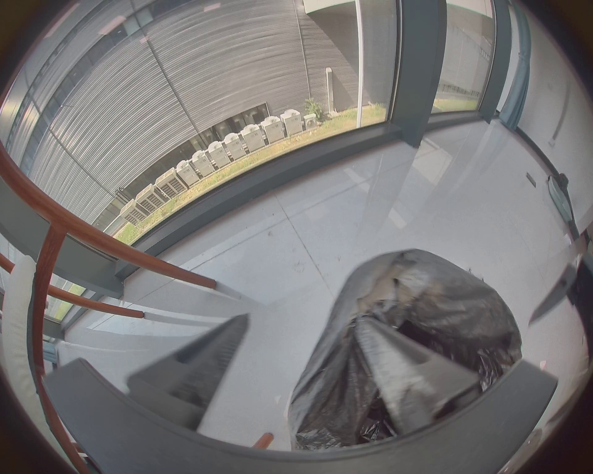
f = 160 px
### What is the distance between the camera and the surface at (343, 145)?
53.5 centimeters

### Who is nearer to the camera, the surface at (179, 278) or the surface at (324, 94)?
the surface at (179, 278)

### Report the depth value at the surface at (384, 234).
41.0 centimeters

